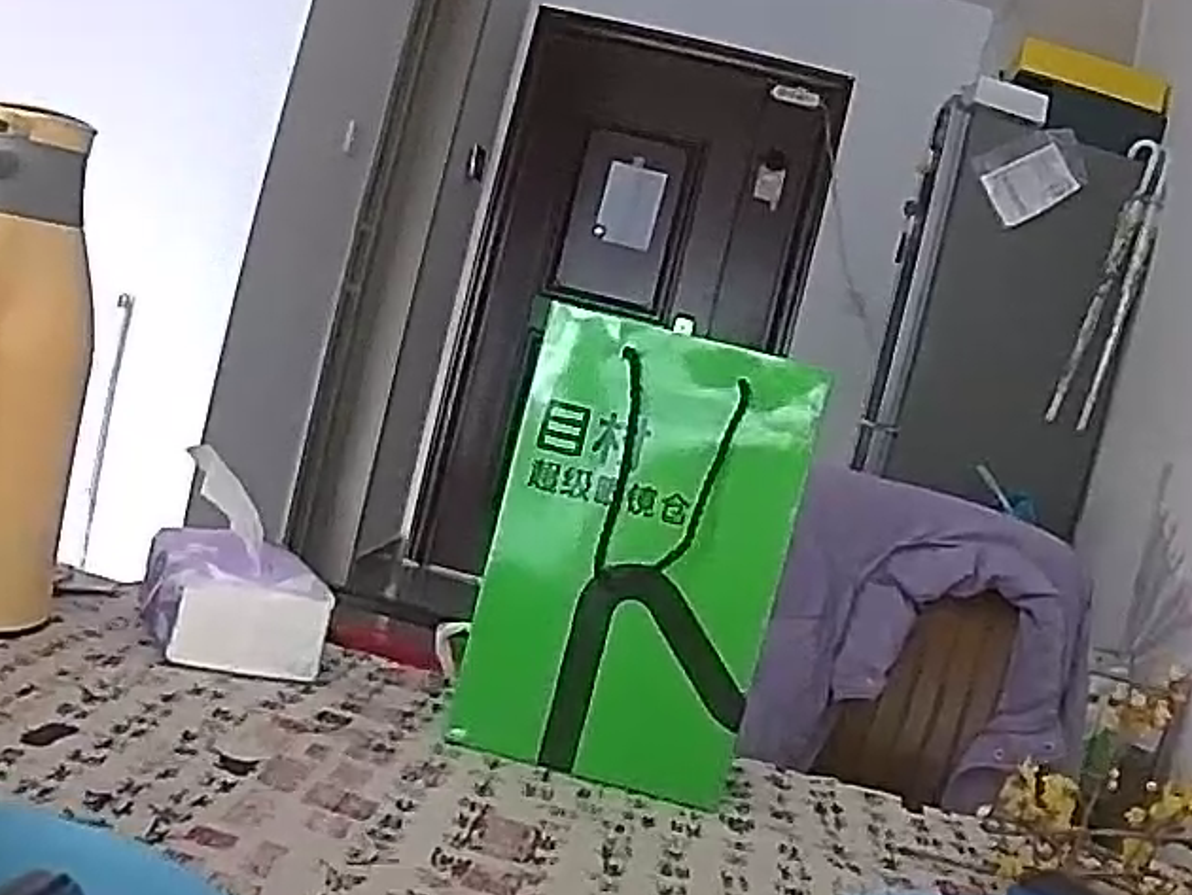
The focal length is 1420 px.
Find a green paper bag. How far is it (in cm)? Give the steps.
Location: (665, 451)
Edge pixels: (498, 521), (774, 590)
Span in pixels = sqrt((774 - 498)^2 + (590 - 521)^2) = 284 px
True span: about 17.3 cm
Depth = focal length * true span / span in pixels = 1420 * 17.3 / 284 = 86.5 cm
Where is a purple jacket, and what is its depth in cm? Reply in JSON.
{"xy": [875, 545], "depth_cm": 154.6}
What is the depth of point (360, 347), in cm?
455.9
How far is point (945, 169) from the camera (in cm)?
336.8
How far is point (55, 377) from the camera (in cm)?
82.8
